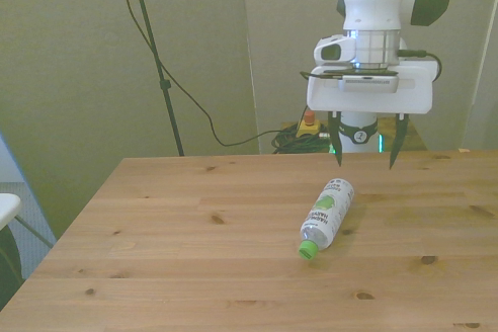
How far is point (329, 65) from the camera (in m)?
0.598
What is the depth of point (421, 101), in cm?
59.7
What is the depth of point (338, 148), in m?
0.663
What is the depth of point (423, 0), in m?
0.604
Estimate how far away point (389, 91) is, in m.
0.602
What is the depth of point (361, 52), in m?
0.565
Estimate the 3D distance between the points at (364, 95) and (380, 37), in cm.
9.0
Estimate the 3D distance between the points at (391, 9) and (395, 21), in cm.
1.8
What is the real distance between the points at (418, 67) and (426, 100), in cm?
5.1
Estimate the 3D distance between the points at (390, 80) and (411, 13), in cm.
12.0
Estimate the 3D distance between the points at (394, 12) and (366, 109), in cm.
14.3
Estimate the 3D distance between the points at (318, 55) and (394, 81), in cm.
12.1
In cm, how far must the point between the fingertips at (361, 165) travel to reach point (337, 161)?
4.3
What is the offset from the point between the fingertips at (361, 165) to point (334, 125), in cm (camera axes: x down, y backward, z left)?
-6.5, 2.8, 4.9
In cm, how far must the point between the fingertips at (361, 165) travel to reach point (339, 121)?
8.7
